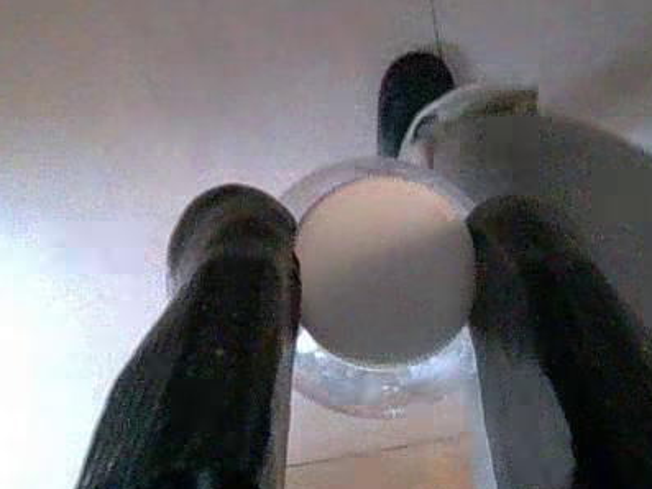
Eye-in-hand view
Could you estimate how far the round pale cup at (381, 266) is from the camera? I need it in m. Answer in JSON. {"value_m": 0.096}
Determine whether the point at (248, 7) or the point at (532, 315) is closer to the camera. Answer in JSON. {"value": "point at (532, 315)"}
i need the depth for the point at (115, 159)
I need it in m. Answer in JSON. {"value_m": 0.646}
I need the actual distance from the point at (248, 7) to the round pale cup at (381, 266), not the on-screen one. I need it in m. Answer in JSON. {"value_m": 0.548}
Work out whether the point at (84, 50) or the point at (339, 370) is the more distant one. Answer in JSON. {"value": "point at (84, 50)"}
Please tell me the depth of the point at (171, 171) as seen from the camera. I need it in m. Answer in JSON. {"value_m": 0.647}
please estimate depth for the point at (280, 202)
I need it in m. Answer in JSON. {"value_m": 0.103}
